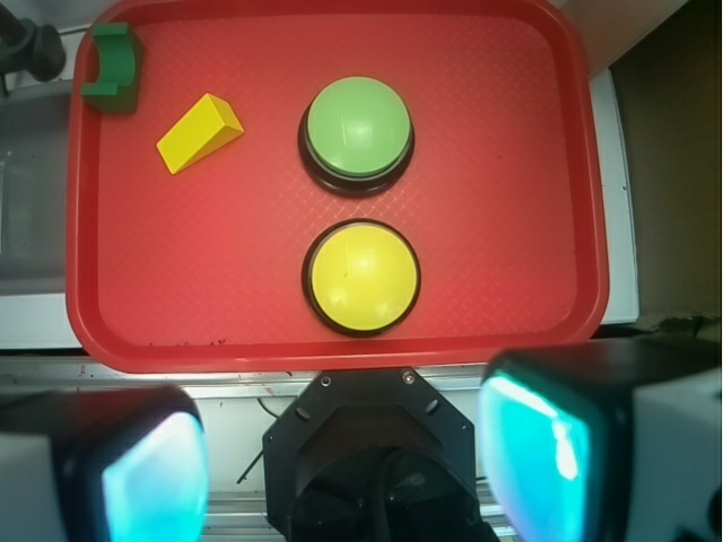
Q: dist pixel <363, 158> to the red tray located at <338, 338> in centimeters?
A: 13 cm
Q: Is it more than 50 cm from the camera to the green notched block located at <114, 70>?
A: nope
Q: How far back from the lens is the yellow wedge located at <201, 133> in centimeters?
A: 28 cm
Q: If I'm looking through this camera, how far away is the red tray located at <338, 338> in centimeters?
A: 29 cm
Q: From this vantage point, how far off is the yellow button located at <363, 278> in centimeters?
A: 25 cm
